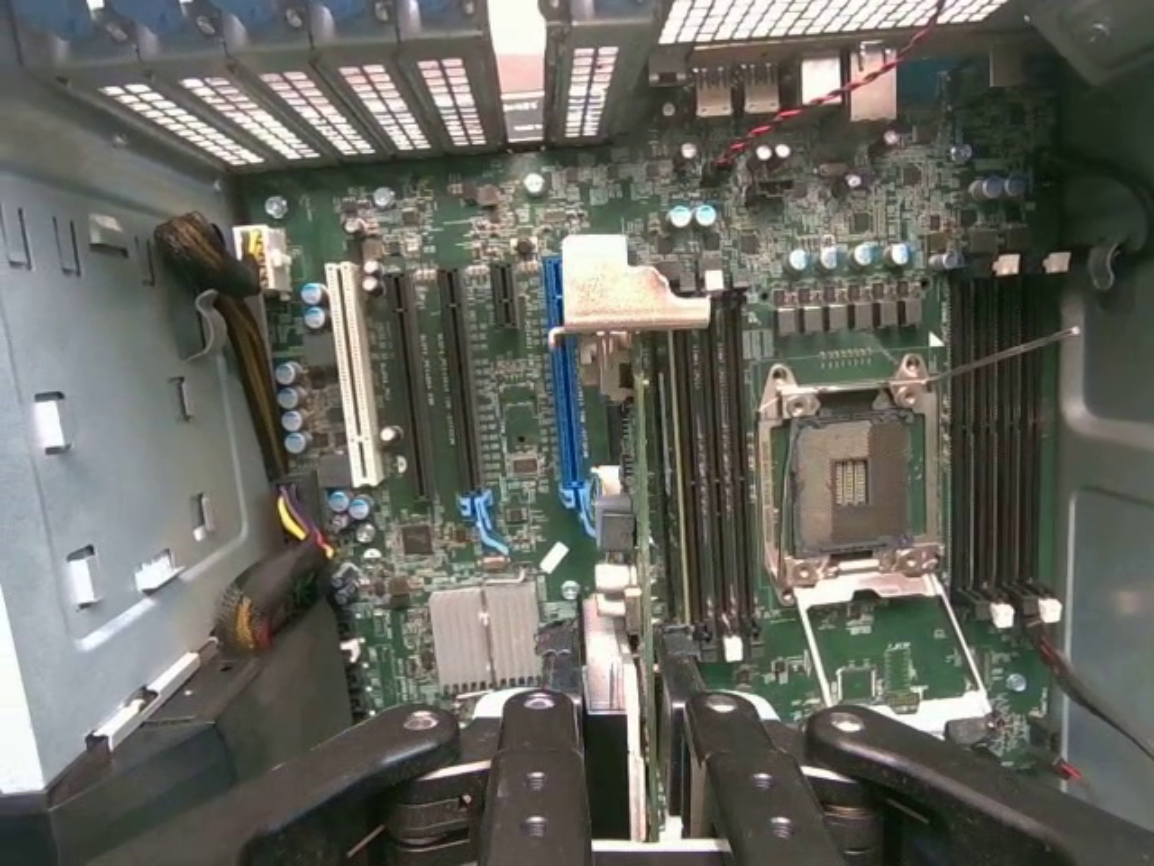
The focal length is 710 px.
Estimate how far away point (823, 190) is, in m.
0.28
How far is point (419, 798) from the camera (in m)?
0.10
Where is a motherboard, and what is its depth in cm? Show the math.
Position in the image: (747, 428)
Edge pixels: (284, 424), (1050, 416)
Span in the image = √((1050 - 284)² + (424 - 416)²) = 766 px
Actual span ≈ 31.6 cm
Depth = focal length · actual span / span in the image = 710 · 31.6 / 766 = 29.3 cm
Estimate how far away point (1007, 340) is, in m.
0.29
